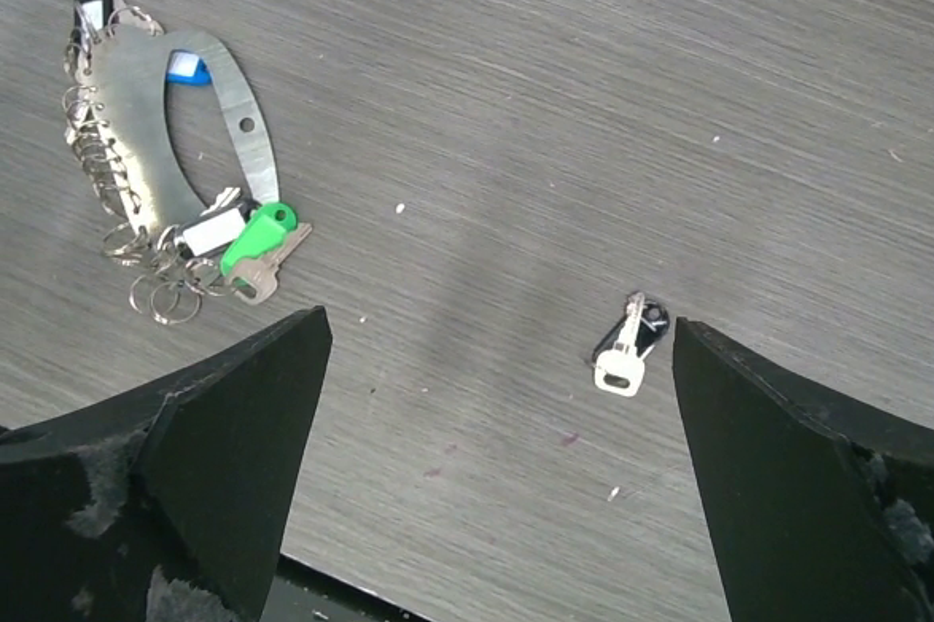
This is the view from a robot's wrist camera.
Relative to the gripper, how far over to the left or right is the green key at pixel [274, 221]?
Left: 119 millimetres

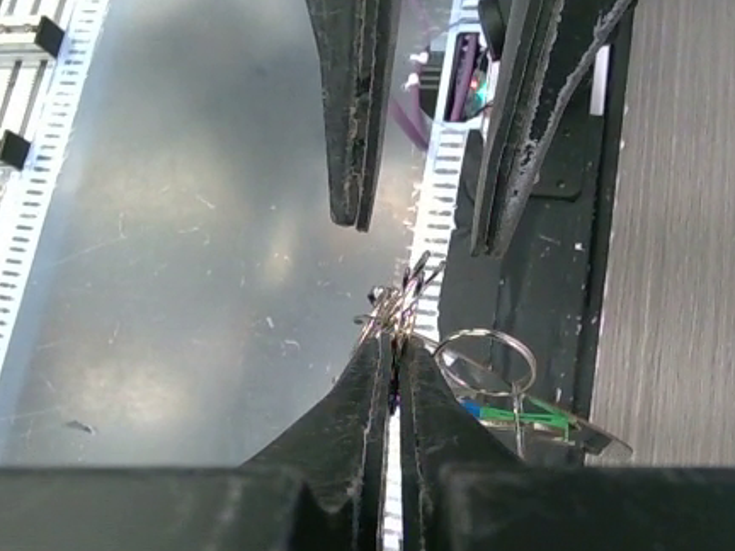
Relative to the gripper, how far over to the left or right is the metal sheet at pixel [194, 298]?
Left: 167 millimetres

